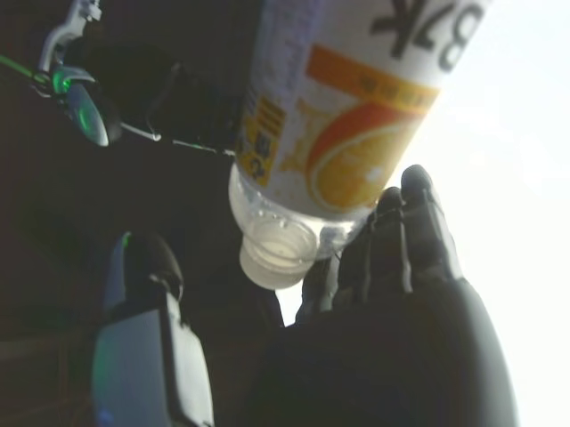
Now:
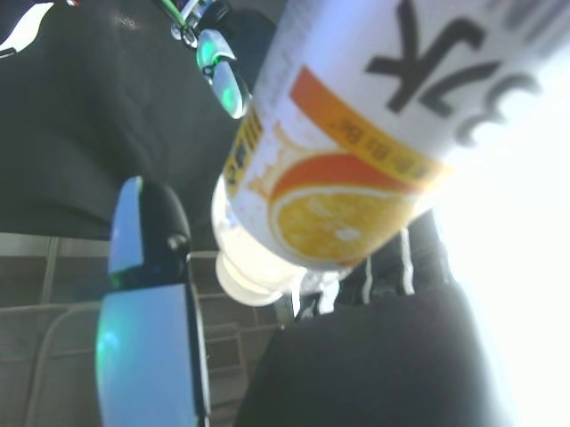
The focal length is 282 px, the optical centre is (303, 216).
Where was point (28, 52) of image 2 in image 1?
out of view
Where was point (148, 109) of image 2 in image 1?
[79, 182]
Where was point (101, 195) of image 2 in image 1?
[65, 282]
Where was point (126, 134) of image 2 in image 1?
[66, 214]
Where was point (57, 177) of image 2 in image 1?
[10, 276]
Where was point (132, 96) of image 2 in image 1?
[56, 173]
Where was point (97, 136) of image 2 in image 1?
[36, 224]
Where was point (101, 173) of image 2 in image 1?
[56, 260]
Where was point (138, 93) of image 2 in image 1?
[62, 168]
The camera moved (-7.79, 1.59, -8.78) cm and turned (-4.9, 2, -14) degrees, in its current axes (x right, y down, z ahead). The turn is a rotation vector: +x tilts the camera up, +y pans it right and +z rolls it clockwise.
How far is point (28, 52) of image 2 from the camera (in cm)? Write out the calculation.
Same point in image 1: out of view, so can't triangulate
Depth ≈ 44.4 cm
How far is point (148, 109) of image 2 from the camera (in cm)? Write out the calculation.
Same point in image 1: (79, 182)
Lens distortion: too large to triangulate
Depth ≈ 56.0 cm
